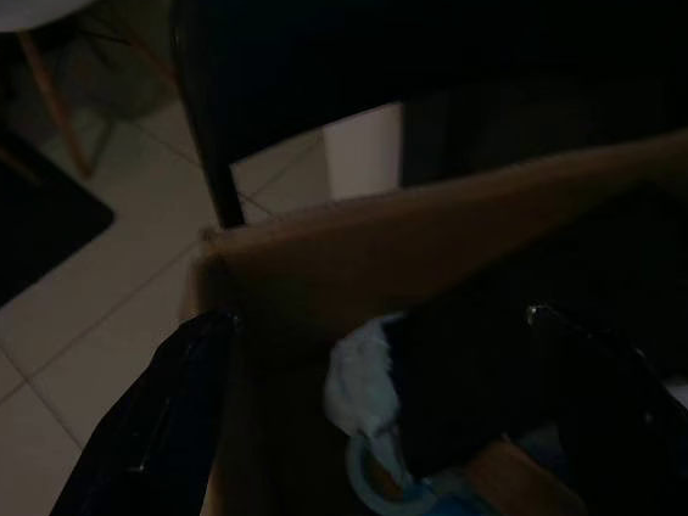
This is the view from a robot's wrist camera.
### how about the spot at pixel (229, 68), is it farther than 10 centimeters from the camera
Yes.

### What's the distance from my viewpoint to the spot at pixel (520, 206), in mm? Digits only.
329

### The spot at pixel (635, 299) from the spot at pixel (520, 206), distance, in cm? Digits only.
8.9

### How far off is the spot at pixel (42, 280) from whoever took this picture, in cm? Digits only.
98.5

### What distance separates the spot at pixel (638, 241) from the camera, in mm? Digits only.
306

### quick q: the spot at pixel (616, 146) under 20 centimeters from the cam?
No.

